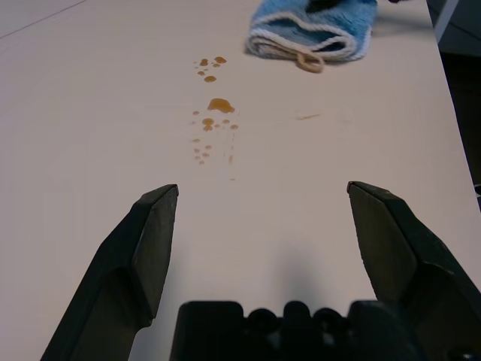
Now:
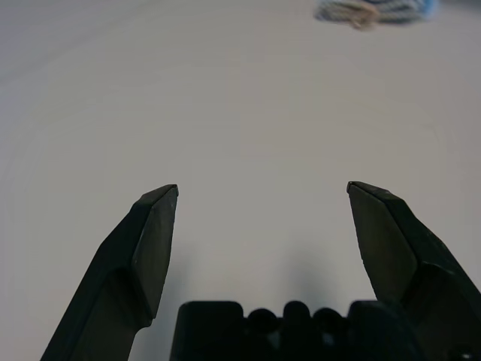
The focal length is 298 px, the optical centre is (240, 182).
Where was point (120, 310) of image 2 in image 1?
on the gripper
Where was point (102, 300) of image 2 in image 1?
on the gripper
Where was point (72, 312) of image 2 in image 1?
on the gripper
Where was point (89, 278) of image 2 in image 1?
on the gripper
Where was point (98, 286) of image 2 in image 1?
on the gripper
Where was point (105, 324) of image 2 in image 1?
on the gripper
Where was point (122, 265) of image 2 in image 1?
on the gripper
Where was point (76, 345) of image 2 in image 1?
on the gripper
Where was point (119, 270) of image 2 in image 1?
on the gripper
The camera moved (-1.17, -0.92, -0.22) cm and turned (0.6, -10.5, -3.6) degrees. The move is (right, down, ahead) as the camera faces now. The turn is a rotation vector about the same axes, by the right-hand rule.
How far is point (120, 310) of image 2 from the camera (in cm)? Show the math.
Same point in image 1: it moves with the camera, so can't triangulate
Estimated depth ≈ 7.9 cm
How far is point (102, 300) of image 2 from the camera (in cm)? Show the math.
Same point in image 1: it moves with the camera, so can't triangulate
Estimated depth ≈ 7.0 cm
